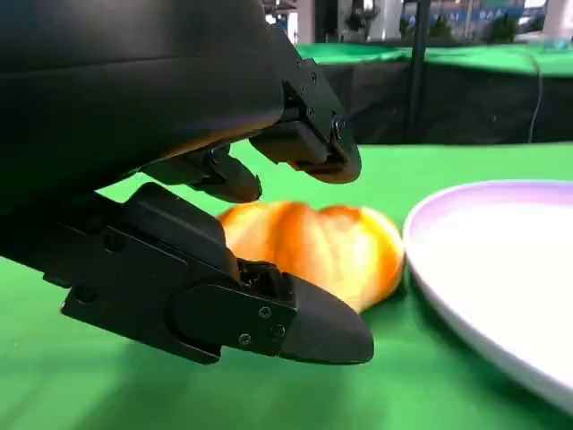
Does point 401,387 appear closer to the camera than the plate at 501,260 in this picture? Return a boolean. True
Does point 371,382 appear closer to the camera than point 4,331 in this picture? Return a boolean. True
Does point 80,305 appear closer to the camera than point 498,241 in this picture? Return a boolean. True
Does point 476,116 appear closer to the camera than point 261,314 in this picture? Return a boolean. False
